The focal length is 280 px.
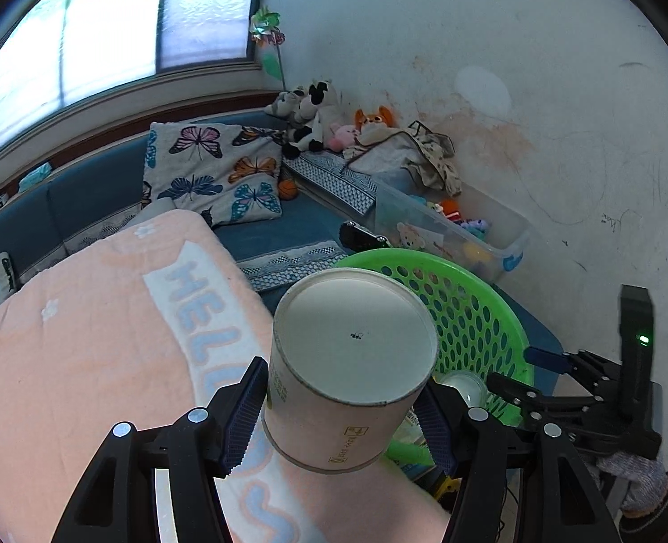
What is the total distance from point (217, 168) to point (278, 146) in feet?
0.986

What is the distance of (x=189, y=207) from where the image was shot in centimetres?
88.9

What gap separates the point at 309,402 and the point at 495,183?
0.882 m

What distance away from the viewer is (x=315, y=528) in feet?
0.430

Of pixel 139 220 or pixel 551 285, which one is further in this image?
pixel 139 220

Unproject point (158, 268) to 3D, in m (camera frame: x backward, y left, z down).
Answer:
(-0.320, 0.238, -0.008)

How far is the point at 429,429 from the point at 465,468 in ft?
0.084

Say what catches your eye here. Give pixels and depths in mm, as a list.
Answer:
- paper cup [352, 368]: 79 mm

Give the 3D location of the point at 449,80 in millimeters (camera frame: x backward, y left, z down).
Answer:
(-684, -374, -635)

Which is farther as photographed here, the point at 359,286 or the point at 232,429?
the point at 359,286

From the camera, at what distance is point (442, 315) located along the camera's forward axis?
1.265 ft

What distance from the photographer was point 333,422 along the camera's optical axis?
7.7cm

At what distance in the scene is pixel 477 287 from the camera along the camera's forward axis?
1.087 ft

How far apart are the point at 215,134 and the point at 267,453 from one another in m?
1.093

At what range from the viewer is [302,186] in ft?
3.822

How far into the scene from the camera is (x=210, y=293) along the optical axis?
295 millimetres

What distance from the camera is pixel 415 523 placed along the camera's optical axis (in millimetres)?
134

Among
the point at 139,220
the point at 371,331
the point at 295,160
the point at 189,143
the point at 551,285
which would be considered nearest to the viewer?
the point at 371,331
